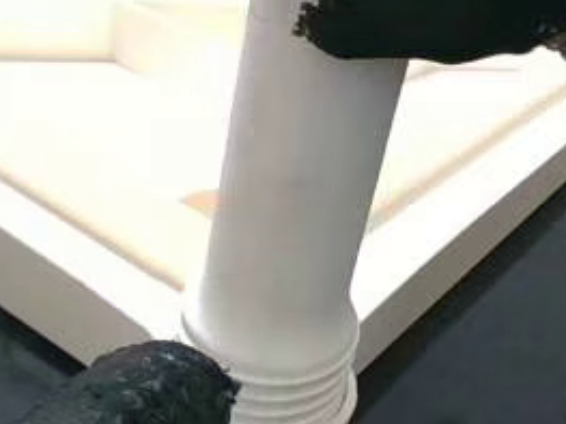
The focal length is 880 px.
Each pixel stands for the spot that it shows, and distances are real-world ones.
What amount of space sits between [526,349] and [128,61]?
24.4 cm

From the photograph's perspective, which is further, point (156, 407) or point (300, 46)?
point (300, 46)

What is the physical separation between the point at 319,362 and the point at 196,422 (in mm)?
140

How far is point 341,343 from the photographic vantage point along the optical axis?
228 millimetres

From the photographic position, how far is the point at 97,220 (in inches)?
11.66

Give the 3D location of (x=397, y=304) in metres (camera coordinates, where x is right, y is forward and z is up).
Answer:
(0.041, 0.310, -0.033)

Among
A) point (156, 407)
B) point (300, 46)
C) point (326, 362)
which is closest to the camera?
point (156, 407)

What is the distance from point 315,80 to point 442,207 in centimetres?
18.4

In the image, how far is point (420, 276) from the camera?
0.320 m

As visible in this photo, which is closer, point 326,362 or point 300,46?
point 300,46

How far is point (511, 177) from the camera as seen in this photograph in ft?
1.272

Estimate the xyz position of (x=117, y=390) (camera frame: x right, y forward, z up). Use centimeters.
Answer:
(-1.5, 8.1, -1.6)

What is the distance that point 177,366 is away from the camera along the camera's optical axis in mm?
89

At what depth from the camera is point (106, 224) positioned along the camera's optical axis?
295 millimetres

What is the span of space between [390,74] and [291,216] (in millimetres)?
39

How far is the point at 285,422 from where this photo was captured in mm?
229

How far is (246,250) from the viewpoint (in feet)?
0.694

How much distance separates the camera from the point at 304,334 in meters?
0.222

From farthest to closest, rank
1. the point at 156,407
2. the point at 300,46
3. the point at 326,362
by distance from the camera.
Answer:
1. the point at 326,362
2. the point at 300,46
3. the point at 156,407

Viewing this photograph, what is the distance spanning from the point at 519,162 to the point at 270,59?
9.64 inches

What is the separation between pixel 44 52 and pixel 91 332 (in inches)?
7.98

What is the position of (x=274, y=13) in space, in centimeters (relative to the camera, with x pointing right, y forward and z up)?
(-0.1, 18.0, 3.9)
